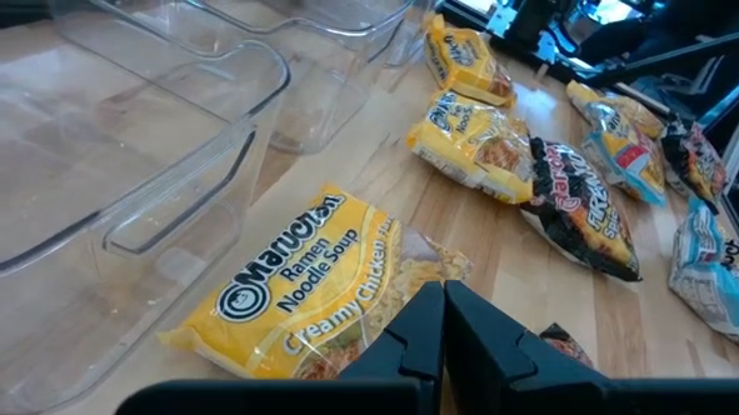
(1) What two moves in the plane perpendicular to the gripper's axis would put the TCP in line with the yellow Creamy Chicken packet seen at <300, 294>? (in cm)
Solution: left: 6.1 centimetres; down: 4.2 centimetres
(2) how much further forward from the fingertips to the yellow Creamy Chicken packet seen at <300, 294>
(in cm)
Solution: 7.8 centimetres
